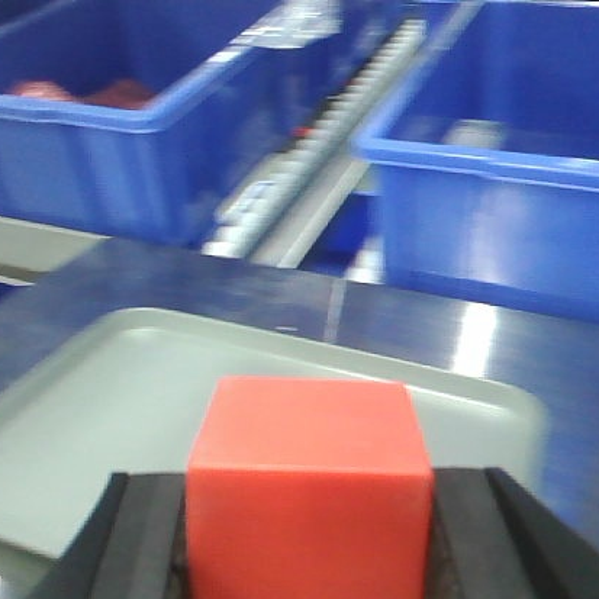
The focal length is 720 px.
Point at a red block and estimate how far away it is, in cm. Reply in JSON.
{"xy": [309, 492], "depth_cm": 10.0}
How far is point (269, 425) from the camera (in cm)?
11.3
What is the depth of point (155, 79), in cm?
112.5
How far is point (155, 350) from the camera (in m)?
0.56
